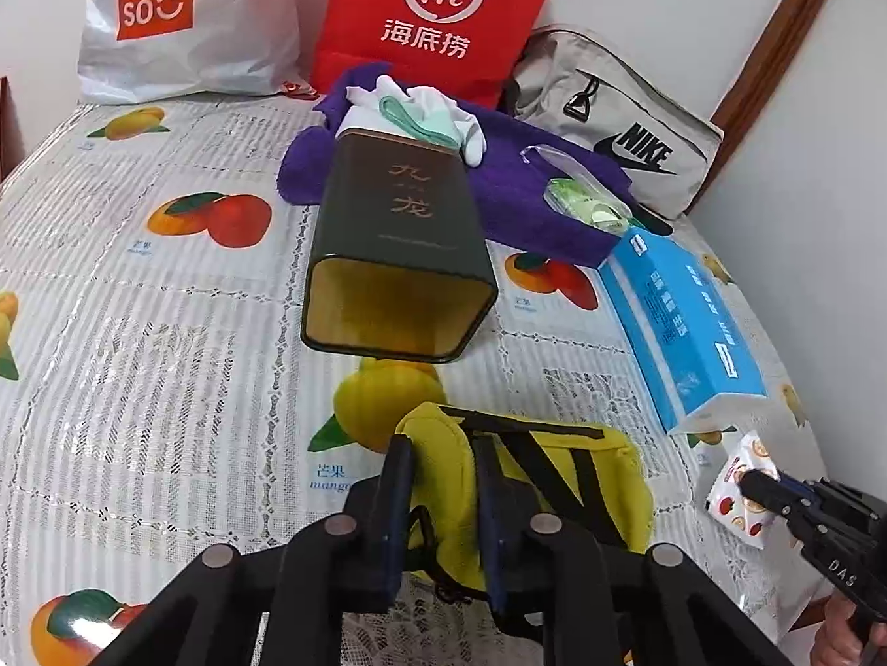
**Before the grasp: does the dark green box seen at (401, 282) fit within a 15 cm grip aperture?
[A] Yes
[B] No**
A

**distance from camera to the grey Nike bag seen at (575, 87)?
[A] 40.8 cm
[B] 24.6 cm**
A

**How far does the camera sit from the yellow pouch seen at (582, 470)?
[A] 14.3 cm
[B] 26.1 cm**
A

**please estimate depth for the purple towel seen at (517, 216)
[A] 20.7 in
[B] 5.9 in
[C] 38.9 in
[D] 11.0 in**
D

